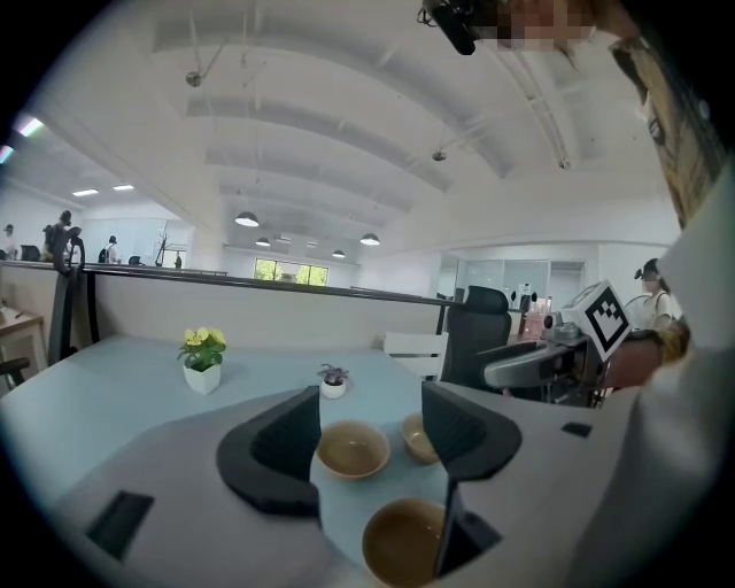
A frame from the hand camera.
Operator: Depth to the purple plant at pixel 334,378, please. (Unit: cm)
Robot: 39 centimeters
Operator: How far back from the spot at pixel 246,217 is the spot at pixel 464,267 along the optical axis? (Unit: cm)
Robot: 180 centimeters
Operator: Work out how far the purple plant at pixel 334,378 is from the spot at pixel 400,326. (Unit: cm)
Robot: 57 centimeters
